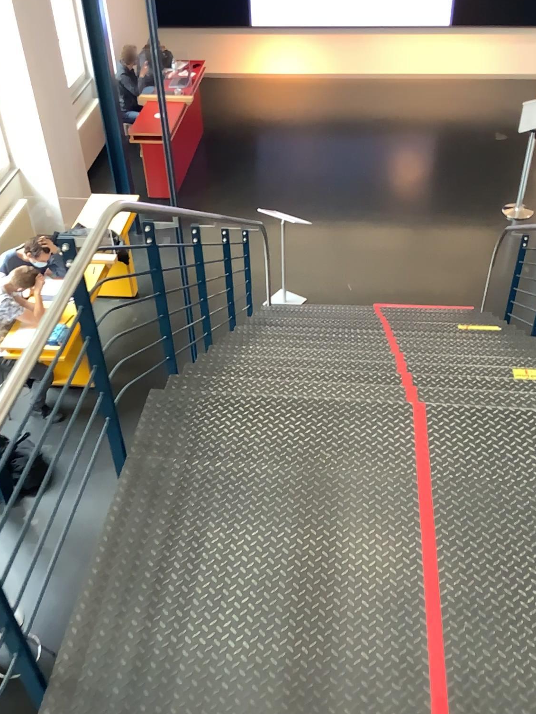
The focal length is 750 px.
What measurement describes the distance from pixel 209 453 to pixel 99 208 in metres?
1.03

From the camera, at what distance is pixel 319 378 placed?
3.44 m

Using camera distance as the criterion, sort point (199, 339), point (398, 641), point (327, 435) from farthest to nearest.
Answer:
point (199, 339) > point (327, 435) > point (398, 641)

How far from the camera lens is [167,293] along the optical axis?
368 centimetres

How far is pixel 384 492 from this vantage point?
2.74 m

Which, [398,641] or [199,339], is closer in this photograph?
[398,641]

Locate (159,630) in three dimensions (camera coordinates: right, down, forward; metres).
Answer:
(-0.34, 0.85, 2.35)

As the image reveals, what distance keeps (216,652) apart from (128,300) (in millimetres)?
1363

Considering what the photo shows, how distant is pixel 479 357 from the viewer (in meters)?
4.22

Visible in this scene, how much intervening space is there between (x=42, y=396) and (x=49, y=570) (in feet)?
1.93

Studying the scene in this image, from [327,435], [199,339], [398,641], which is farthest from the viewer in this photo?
[199,339]

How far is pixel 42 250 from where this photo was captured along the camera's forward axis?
2305 millimetres

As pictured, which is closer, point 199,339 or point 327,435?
point 327,435

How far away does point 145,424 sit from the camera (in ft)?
10.2

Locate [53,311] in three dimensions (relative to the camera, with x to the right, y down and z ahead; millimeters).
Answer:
(-584, -125, 2042)

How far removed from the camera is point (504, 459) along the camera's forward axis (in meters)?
2.85

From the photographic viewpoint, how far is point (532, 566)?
8.14ft

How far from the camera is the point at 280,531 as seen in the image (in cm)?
264

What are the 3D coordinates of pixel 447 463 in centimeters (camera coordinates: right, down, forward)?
(68, 40, 285)

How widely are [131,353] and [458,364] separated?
70.7 inches

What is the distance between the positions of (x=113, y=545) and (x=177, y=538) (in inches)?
8.6

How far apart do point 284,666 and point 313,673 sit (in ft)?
0.28
